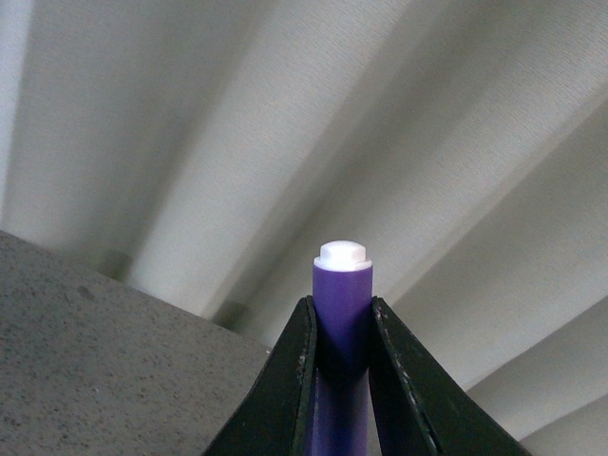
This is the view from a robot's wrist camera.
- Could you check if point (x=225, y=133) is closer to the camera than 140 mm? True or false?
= False
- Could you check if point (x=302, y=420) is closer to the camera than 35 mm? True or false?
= False
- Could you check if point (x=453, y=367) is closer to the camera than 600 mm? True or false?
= True
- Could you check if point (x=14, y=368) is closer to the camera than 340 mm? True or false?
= True
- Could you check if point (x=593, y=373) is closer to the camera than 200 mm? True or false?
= False
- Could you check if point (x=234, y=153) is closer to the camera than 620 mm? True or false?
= True
